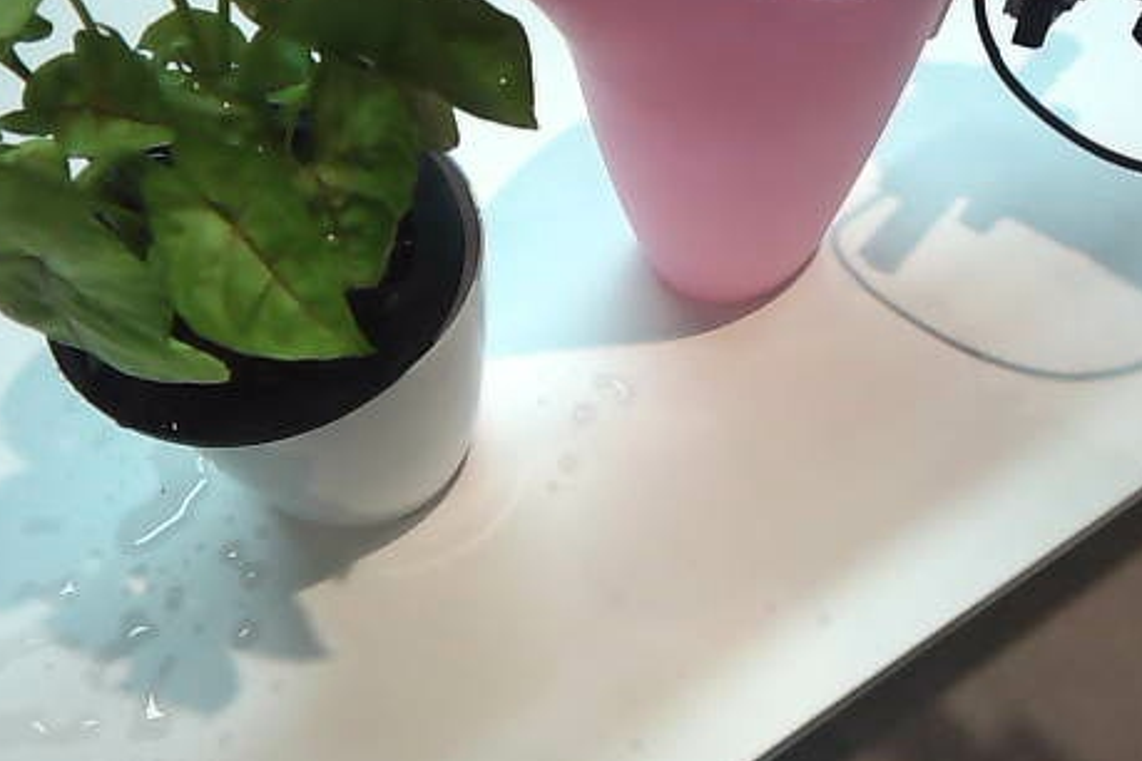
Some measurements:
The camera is 41.7 centimetres above the table.
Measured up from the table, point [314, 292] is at 20.8 centimetres.
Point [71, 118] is 22.4 centimetres above the table.
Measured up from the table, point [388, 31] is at 21.7 centimetres.
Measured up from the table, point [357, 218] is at 20.2 centimetres.
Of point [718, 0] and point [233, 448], point [718, 0] is higher.
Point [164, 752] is 0.0 centimetres above the table.
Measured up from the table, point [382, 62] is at 21.1 centimetres.
